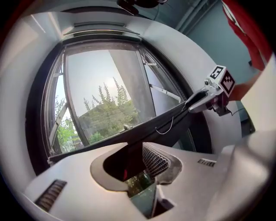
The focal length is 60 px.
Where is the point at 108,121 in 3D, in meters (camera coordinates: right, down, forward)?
(-0.227, 0.087, 0.488)

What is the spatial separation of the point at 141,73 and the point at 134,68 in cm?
9.6

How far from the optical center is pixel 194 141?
38.2 cm

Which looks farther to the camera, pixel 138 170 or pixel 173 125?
pixel 173 125

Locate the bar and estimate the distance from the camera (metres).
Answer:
(129, 137), 0.163 metres

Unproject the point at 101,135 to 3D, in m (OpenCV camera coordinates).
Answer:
(-0.283, 0.198, 0.456)

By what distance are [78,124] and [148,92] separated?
64.4 cm

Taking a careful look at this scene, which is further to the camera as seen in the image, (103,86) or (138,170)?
(103,86)

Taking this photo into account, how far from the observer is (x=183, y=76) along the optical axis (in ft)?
1.18

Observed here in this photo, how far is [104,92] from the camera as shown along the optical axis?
0.46 metres

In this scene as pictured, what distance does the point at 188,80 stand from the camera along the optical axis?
0.35 metres

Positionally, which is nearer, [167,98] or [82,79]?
[82,79]

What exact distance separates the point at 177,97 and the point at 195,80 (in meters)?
0.17

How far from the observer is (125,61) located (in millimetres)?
528

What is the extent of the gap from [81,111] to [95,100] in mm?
125

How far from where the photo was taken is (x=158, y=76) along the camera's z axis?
20.17 inches

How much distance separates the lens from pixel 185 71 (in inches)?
13.53

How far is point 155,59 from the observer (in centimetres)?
42.6
